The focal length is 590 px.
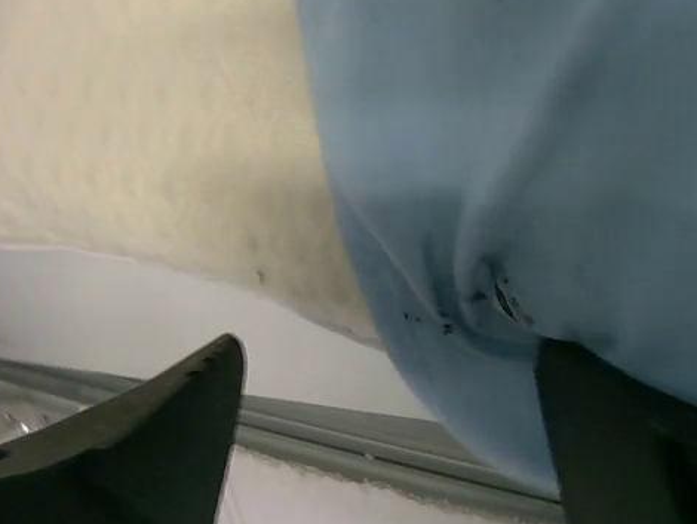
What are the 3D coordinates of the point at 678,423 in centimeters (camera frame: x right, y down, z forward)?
(4.8, 2.4, 8.1)

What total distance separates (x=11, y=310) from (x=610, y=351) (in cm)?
41.2

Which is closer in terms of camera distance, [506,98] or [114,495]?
[114,495]

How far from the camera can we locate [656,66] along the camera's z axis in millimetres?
106

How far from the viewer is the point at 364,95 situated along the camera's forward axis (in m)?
0.141

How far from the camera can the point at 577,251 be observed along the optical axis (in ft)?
0.416

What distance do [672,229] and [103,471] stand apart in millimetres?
110

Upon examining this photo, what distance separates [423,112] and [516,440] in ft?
0.294

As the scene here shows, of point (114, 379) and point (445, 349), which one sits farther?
point (114, 379)

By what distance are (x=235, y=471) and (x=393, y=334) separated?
0.244 metres

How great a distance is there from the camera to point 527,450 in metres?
0.154

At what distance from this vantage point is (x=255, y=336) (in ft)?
1.002

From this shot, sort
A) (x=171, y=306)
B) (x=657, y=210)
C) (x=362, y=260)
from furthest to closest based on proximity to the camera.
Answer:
1. (x=171, y=306)
2. (x=362, y=260)
3. (x=657, y=210)

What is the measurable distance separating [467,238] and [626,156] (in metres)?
0.040

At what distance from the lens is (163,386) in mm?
109

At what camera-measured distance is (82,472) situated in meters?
0.074

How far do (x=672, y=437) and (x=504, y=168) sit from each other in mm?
69

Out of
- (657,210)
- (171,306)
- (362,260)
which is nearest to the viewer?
(657,210)

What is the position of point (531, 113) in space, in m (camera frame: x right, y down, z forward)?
(0.039, -0.032, 0.121)

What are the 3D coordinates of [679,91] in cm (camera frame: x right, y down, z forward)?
(6.3, -3.3, 10.6)

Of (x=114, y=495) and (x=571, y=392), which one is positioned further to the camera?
(x=571, y=392)

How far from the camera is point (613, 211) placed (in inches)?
4.72

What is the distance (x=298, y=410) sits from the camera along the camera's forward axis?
315mm
